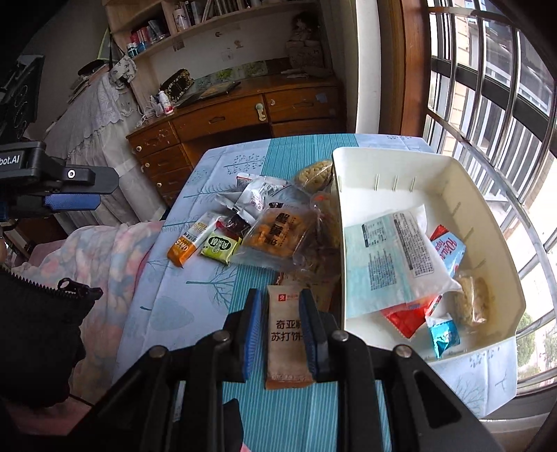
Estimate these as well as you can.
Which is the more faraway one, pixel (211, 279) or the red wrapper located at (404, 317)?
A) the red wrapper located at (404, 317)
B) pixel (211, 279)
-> B
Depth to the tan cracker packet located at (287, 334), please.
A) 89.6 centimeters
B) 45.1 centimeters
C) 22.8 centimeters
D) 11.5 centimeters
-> C
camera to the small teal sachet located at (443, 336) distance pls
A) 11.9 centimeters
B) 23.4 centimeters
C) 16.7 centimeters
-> C
